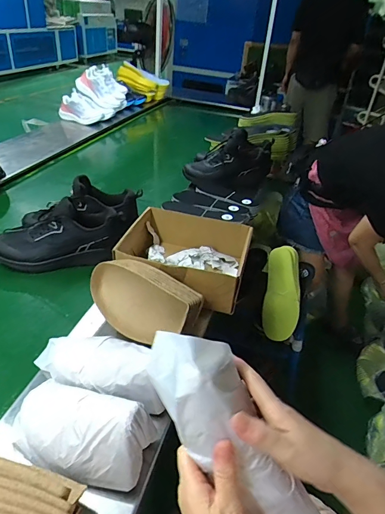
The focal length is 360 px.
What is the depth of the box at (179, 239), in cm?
82.6
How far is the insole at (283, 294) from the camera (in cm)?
109.7
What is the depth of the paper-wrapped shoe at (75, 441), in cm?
49.9
